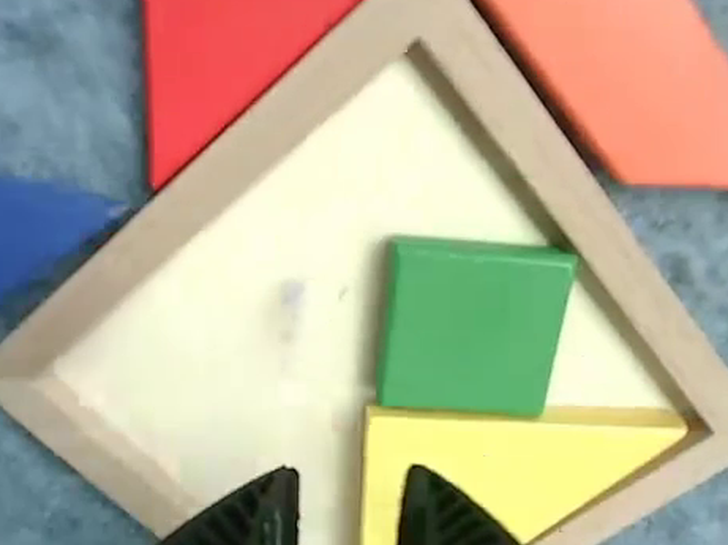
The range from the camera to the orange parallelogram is 5 inches.
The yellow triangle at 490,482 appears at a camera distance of 6 inches.
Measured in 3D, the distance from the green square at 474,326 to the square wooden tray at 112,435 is 3 inches.
